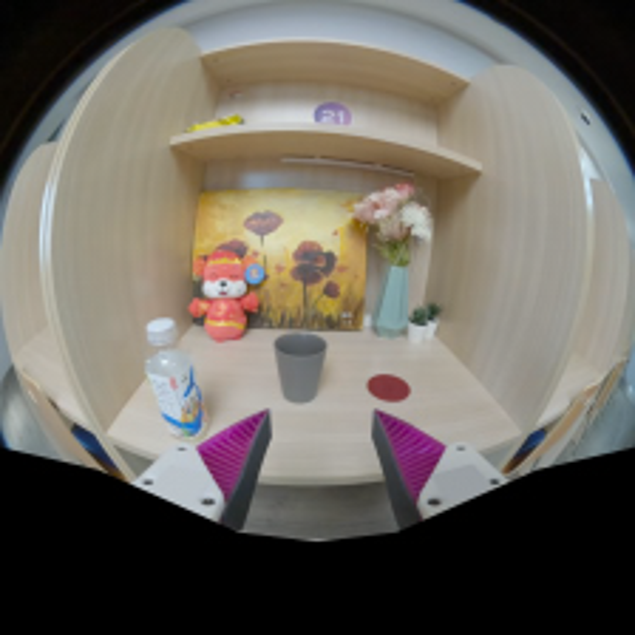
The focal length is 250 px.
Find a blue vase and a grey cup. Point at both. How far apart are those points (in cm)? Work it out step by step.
Blue vase: at (392, 293), depth ≈ 63.6 cm
Grey cup: at (299, 364), depth ≈ 37.1 cm
Difference across the image ≈ 26.3 cm
Depth difference = 63.6 − 37.1 = 26.5 cm
Total distance = √(difference across the image² + depth difference²) = √(26.3² + 26.5²) = 37.3 cm
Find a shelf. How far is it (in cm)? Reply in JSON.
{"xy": [318, 137], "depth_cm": 43.5}
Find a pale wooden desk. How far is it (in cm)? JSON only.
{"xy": [313, 426], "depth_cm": 36.7}
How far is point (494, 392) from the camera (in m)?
0.417
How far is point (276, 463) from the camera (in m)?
0.293
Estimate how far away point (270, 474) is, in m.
0.273
